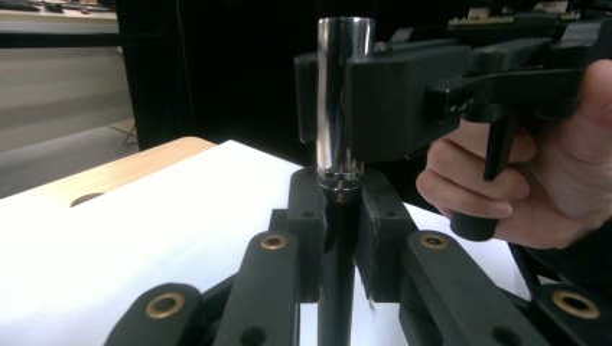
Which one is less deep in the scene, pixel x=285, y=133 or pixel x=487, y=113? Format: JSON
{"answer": "pixel x=487, y=113"}
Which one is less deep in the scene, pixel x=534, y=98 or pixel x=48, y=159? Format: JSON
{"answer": "pixel x=534, y=98"}
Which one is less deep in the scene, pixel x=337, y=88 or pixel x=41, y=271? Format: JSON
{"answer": "pixel x=337, y=88"}
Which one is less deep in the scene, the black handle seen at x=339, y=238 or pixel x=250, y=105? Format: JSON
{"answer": "black handle seen at x=339, y=238"}
